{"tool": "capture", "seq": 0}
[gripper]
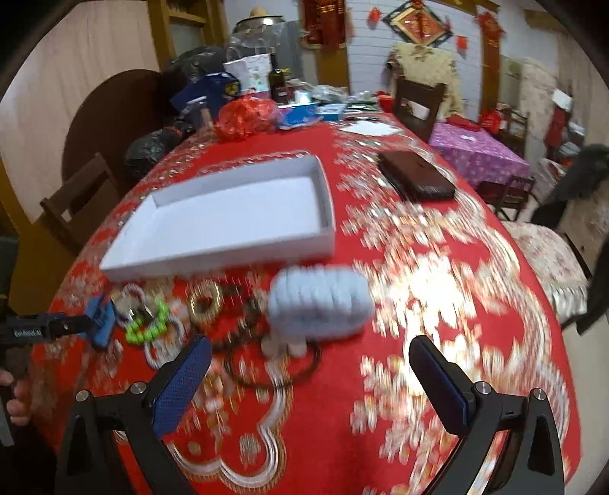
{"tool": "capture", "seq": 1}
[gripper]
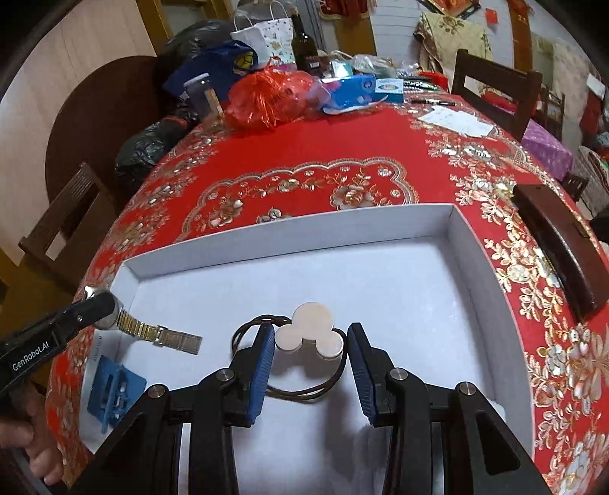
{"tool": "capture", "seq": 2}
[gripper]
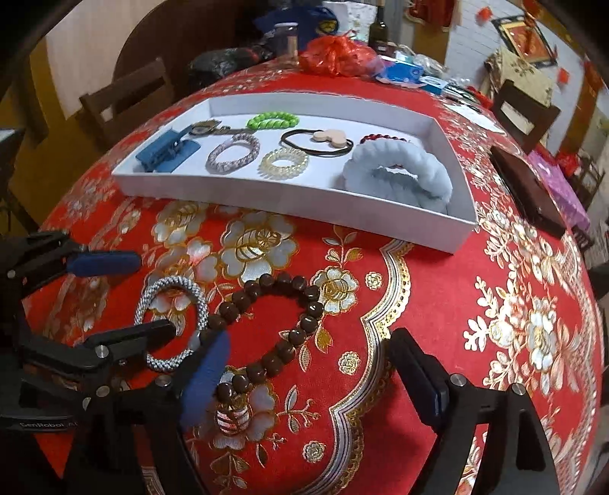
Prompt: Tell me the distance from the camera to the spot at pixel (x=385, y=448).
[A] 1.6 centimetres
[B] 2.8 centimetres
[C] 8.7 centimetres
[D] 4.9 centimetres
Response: [C] 8.7 centimetres

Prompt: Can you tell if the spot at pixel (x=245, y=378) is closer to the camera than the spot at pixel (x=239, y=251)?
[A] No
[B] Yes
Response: [B] Yes

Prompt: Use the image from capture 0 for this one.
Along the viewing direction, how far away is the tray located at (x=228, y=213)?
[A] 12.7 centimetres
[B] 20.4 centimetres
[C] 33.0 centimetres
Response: [C] 33.0 centimetres

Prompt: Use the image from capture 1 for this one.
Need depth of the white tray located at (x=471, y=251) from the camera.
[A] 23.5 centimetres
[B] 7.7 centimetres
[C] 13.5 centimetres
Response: [C] 13.5 centimetres

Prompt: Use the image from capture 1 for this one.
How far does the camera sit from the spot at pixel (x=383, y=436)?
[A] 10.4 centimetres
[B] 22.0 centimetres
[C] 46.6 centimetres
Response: [A] 10.4 centimetres

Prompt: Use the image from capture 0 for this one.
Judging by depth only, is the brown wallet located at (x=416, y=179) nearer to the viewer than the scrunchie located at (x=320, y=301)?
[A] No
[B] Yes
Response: [A] No

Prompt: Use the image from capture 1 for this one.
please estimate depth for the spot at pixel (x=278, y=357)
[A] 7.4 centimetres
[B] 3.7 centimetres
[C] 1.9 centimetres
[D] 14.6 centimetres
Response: [D] 14.6 centimetres

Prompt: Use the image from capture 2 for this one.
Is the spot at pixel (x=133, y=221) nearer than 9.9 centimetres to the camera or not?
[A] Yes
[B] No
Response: [B] No

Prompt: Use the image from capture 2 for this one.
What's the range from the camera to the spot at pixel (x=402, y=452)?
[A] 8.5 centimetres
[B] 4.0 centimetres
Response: [A] 8.5 centimetres

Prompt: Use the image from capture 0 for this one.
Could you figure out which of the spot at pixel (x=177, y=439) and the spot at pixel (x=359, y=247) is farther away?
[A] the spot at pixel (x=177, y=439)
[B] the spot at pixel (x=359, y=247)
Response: [B] the spot at pixel (x=359, y=247)

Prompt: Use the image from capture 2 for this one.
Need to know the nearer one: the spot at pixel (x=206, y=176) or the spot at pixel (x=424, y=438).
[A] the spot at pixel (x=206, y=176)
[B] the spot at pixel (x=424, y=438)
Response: [B] the spot at pixel (x=424, y=438)

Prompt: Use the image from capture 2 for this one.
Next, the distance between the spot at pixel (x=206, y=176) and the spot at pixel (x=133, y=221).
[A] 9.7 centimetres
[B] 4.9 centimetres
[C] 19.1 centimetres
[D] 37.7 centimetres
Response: [A] 9.7 centimetres

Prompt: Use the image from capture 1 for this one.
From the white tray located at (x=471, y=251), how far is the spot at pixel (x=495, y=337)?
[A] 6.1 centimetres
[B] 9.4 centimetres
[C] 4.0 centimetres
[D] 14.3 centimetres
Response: [A] 6.1 centimetres

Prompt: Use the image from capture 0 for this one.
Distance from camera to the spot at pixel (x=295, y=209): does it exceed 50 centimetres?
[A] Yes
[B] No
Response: [B] No

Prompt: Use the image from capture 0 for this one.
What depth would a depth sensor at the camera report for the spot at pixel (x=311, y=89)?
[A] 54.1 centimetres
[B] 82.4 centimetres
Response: [B] 82.4 centimetres

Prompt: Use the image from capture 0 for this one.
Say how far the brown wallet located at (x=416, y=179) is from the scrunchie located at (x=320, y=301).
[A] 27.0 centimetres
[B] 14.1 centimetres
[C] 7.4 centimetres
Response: [A] 27.0 centimetres

